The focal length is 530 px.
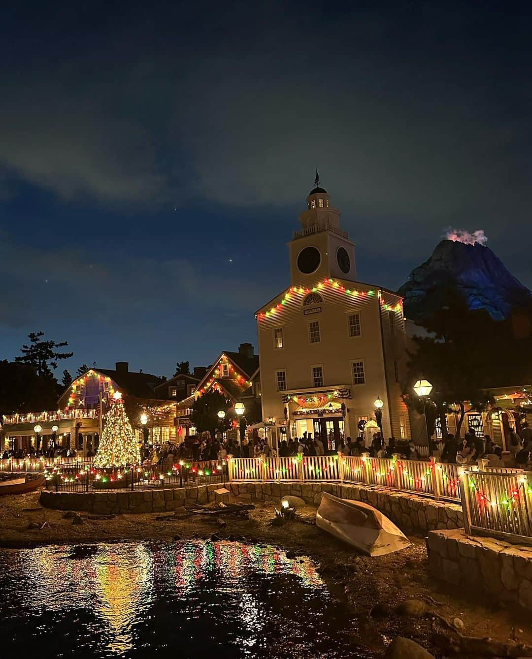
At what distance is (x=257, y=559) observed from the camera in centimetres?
1262

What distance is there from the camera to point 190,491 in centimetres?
2006

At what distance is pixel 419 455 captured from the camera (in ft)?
65.7

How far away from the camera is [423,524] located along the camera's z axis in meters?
12.5

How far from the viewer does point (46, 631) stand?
8.79m

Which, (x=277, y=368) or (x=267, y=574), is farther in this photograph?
(x=277, y=368)

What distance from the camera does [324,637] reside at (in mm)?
7891

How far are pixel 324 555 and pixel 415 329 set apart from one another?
25237mm

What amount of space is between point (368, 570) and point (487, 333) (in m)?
17.8

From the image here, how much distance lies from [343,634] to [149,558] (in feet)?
22.1

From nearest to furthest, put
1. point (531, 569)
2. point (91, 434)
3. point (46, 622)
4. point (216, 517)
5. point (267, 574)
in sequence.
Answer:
point (531, 569)
point (46, 622)
point (267, 574)
point (216, 517)
point (91, 434)

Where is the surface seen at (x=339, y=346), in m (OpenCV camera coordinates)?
(4.29, 1.00, 31.14)

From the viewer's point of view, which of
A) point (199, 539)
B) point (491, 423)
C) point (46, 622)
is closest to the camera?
point (46, 622)

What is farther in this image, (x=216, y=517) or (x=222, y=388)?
(x=222, y=388)

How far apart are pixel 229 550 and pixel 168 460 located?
1131 centimetres

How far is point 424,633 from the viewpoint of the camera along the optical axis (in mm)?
7516

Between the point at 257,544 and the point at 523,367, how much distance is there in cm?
1834

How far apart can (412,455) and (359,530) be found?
250 inches

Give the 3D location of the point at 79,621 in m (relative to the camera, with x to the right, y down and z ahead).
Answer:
(-3.21, 5.02, 9.16)

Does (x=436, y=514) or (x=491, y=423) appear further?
(x=491, y=423)

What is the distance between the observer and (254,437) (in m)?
34.9

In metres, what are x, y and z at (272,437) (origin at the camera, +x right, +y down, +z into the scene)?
(0.40, 6.59, 32.50)

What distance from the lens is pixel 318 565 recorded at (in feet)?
38.7
